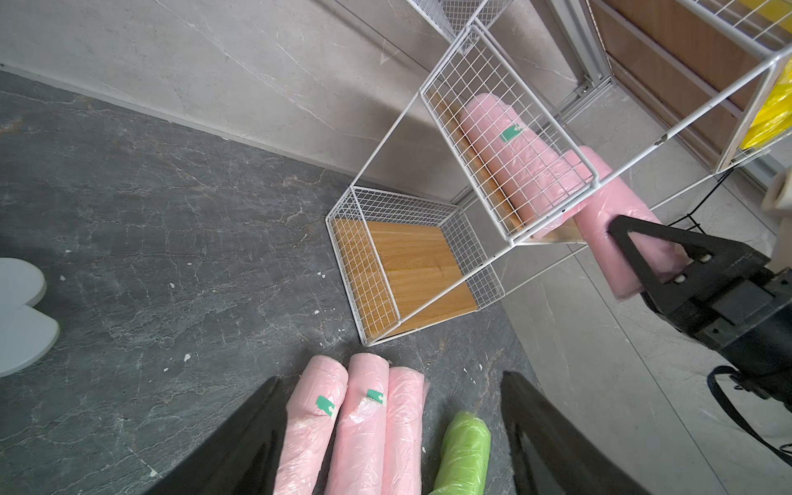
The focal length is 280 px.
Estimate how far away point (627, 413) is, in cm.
53.0
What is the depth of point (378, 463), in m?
0.261
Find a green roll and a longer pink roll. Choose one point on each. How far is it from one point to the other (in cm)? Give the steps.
Green roll: pixel (460, 478), depth ~ 30.8 cm
Longer pink roll: pixel (405, 382), depth ~ 32.7 cm
Offset in the image plane ~ 10.9 cm
Depth offset = 32.7 - 30.8 = 1.9 cm
Straight-line distance = sqrt(offset in the image plane**2 + depth offset**2) = sqrt(10.9**2 + 1.9**2) = 11.1 cm
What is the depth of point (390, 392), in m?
0.317
